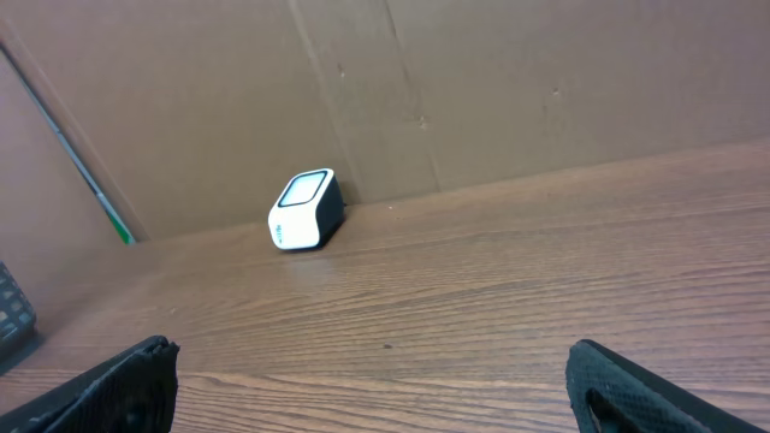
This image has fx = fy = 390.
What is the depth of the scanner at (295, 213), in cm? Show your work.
Actual size ≈ 12.4 cm
Endpoints: (268, 219), (343, 203)
Apparent size = √((343 − 268)² + (219 − 203)²) = 77 px
Distance from the camera = focal length × actual size / apparent size = 390 × 12.4 / 77 = 62.8 cm
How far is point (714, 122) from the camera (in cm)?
48.6
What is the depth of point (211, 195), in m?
0.84
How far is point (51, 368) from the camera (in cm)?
53.0
